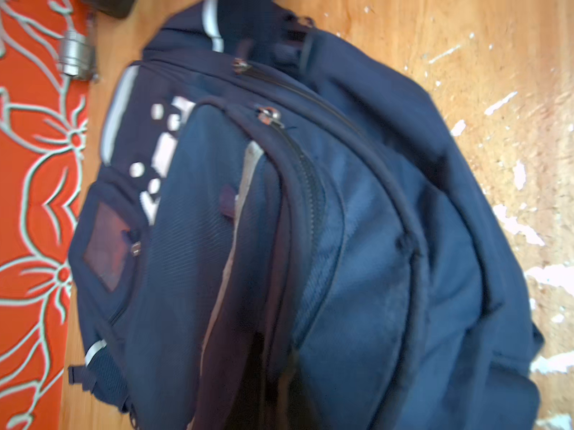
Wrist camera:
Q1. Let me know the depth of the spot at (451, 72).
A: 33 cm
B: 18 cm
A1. B

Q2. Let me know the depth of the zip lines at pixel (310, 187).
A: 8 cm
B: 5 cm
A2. A

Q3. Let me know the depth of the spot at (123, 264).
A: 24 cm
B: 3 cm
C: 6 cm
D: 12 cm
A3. A

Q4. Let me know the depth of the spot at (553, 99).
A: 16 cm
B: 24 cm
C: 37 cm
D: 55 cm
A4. A

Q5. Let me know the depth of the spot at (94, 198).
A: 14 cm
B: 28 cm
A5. B

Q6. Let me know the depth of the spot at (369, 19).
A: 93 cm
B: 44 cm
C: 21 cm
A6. C

